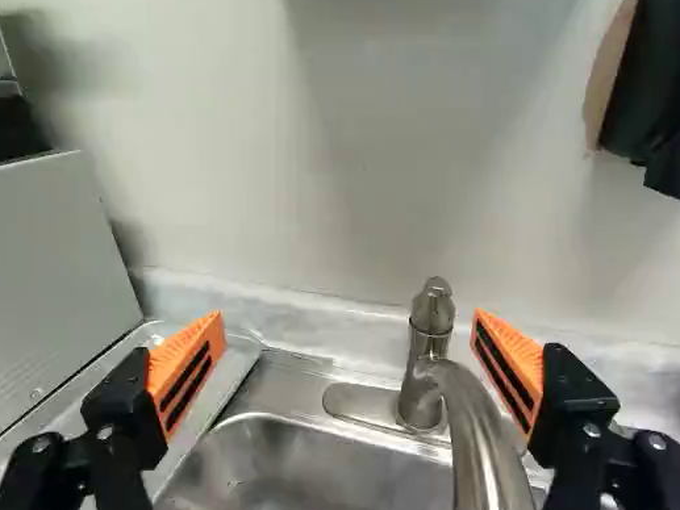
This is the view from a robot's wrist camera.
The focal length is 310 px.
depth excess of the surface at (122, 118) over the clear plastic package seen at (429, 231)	Not in view.
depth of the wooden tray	Not in this picture.
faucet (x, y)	(470, 450)
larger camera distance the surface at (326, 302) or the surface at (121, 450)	The surface at (326, 302).
